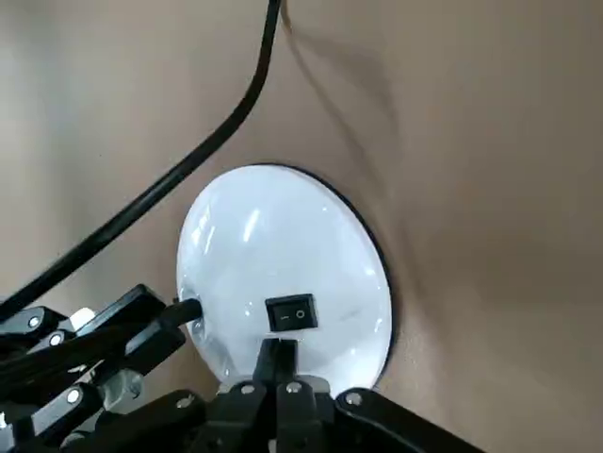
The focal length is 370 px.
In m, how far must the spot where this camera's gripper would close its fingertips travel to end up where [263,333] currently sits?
0.030

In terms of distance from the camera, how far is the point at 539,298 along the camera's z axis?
130 millimetres

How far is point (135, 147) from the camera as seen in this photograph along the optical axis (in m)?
0.259

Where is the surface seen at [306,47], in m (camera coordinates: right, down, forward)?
(0.002, -0.084, 0.169)

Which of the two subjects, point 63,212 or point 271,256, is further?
point 63,212

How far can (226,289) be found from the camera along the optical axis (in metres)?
0.195

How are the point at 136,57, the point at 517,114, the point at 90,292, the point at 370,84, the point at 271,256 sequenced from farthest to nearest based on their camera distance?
the point at 90,292
the point at 136,57
the point at 271,256
the point at 370,84
the point at 517,114

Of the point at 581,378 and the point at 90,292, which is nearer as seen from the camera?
the point at 581,378

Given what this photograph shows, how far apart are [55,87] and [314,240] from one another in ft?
0.962

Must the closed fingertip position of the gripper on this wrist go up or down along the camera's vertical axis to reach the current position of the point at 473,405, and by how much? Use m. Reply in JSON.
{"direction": "down", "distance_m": 0.019}

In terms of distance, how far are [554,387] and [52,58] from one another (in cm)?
40.8

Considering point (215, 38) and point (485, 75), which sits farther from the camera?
point (215, 38)

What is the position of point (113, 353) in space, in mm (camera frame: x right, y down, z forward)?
(-86, 57, 164)

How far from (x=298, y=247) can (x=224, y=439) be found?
10.2cm

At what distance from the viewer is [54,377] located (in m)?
0.154

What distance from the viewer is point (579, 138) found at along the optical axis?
0.385ft

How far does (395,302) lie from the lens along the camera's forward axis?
163 mm

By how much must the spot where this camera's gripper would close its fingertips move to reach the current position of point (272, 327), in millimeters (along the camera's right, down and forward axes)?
(-6, -8, 18)

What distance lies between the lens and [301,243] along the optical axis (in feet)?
0.565

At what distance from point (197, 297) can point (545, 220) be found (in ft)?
0.555

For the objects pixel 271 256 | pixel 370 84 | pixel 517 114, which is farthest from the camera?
pixel 271 256

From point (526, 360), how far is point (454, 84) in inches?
4.20

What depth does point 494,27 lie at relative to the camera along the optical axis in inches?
4.96

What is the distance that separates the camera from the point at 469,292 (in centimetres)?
14.4

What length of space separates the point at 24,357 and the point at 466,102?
19.9 cm

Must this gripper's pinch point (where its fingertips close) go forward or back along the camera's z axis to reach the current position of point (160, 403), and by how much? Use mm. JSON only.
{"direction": "back", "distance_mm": 53}

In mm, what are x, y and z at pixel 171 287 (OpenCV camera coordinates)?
(-93, 42, 259)
